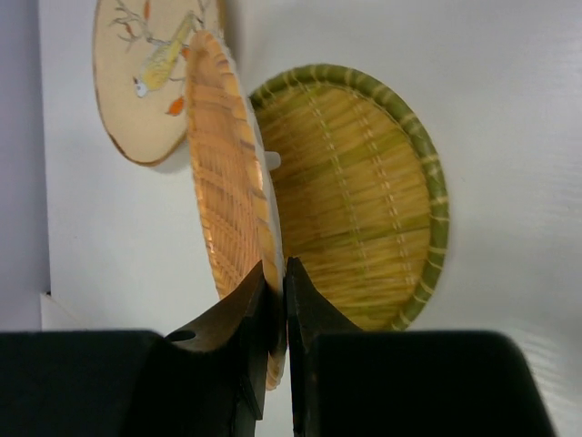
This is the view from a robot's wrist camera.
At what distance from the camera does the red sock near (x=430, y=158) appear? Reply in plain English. I'd need a view that shows the red sock, and this one doesn't.
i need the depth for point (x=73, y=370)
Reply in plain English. The camera sees point (x=73, y=370) at a depth of 3.2cm.
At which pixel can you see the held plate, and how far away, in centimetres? (x=223, y=182), 22.3cm
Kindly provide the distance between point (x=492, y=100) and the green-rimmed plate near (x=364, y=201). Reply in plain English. The distance from point (x=492, y=100) to the green-rimmed plate near (x=364, y=201) is 7.9cm.
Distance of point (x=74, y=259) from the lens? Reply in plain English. By my estimate, point (x=74, y=259) is 50.9cm from the camera.
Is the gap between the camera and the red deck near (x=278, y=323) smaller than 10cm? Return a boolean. There isn't a red deck in this view.
